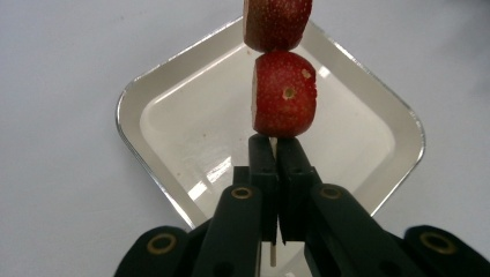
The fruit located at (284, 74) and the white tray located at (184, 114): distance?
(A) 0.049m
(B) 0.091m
B
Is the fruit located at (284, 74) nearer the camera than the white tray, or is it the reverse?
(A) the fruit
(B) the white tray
A
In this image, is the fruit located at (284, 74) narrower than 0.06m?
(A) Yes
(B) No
A
